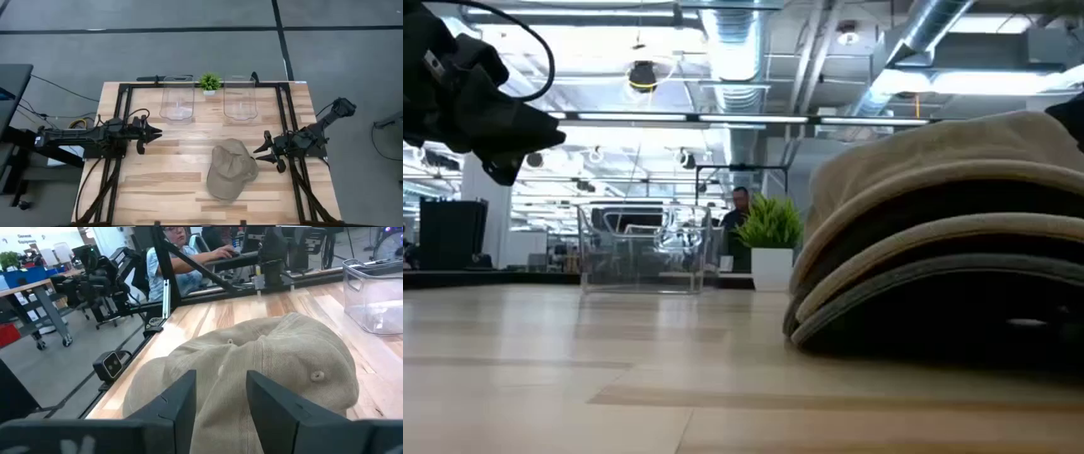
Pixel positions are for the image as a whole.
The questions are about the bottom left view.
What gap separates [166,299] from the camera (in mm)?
728

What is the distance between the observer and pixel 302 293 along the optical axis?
0.627 m

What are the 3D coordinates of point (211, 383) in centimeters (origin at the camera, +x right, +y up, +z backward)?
(0.7, -3.4, -17.0)

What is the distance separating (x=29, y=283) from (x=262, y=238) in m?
2.843

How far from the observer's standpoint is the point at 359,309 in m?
0.393

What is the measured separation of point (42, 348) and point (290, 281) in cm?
379.2

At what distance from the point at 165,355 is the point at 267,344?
0.350 m

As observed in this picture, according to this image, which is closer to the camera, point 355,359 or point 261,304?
point 355,359

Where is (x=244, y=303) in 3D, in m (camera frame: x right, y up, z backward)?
(0.134, 0.126, -0.665)

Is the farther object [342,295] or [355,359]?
[342,295]

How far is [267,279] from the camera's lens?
67.8 cm

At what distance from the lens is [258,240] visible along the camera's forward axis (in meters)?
0.538

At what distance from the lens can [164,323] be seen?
0.662 metres

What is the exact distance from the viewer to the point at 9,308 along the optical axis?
306.6cm

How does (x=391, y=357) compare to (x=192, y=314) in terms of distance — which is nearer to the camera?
(x=391, y=357)

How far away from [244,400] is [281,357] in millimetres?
41

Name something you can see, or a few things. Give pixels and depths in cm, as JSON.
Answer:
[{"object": "seated person", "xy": [176, 265], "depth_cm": 75.1}, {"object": "cap", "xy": [270, 365], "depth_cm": 14.5}]

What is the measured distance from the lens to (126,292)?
84.1 centimetres
